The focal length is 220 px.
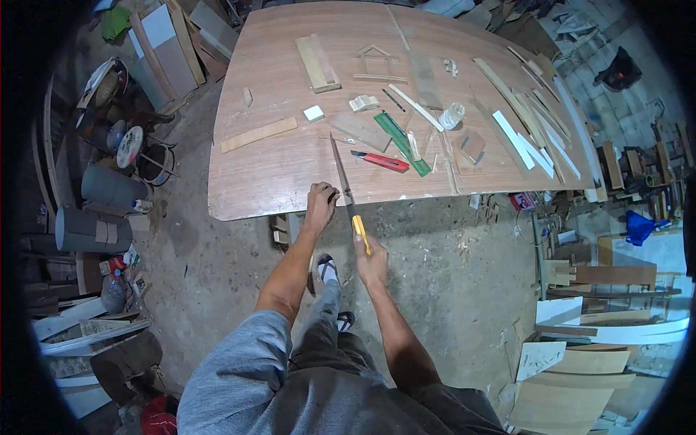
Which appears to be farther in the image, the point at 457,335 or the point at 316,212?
the point at 457,335

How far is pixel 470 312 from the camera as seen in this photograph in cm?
145.1

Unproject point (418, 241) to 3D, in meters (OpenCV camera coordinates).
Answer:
(0.384, 0.109, 1.441)

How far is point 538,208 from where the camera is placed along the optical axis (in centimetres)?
163.6

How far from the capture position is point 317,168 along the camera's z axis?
631 millimetres

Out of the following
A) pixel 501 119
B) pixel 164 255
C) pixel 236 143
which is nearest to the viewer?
pixel 236 143

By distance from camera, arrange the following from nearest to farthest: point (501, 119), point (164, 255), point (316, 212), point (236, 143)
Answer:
point (316, 212), point (236, 143), point (501, 119), point (164, 255)

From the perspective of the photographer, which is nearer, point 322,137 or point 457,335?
point 322,137

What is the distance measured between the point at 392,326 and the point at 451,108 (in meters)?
0.663

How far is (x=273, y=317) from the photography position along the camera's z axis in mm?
299

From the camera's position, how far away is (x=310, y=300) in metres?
1.262

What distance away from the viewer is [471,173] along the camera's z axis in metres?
0.697

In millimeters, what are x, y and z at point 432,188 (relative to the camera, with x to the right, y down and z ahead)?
(229, -115, 671)

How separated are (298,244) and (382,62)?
29.55 inches

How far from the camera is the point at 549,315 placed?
1557mm

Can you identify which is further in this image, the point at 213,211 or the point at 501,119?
the point at 501,119

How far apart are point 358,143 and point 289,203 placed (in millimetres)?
273

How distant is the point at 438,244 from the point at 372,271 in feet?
3.651

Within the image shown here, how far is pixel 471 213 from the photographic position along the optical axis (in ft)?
4.970

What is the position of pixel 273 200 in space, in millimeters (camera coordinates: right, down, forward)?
(-248, -72, 603)

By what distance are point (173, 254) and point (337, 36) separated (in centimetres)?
164.7

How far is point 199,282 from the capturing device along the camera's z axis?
119.6 cm

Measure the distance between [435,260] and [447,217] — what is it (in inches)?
12.72
